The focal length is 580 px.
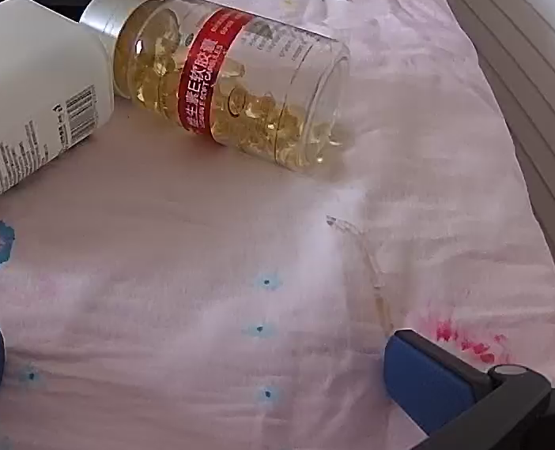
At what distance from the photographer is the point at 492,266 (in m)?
0.185

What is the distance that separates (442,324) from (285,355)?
1.91 inches

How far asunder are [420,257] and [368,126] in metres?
0.064

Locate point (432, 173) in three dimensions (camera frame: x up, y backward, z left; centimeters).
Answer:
(1.8, -21.1, -5.7)

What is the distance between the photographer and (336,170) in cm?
20.6

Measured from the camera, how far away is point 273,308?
0.166 m

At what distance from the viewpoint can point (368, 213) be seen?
0.193m

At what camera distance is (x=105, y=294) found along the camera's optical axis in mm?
163

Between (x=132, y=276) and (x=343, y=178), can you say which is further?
(x=343, y=178)

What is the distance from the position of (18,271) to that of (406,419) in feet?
0.388

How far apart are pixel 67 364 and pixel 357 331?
0.079 meters

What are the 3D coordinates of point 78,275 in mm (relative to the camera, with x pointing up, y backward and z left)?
(-15, -166, 58)

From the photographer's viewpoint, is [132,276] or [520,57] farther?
[520,57]

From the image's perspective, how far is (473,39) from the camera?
1.695 ft

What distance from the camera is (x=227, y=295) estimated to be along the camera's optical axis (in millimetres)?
167

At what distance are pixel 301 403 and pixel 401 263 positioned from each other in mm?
58

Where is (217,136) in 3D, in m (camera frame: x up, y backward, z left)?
(0.030, -0.197, 0.020)

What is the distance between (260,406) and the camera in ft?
0.472

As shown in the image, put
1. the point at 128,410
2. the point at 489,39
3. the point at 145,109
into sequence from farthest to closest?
1. the point at 489,39
2. the point at 145,109
3. the point at 128,410

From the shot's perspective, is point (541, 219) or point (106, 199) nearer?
point (106, 199)

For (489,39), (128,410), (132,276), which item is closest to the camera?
(128,410)

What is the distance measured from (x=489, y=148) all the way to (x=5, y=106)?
18.1cm

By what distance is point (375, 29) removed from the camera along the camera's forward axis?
0.274 m
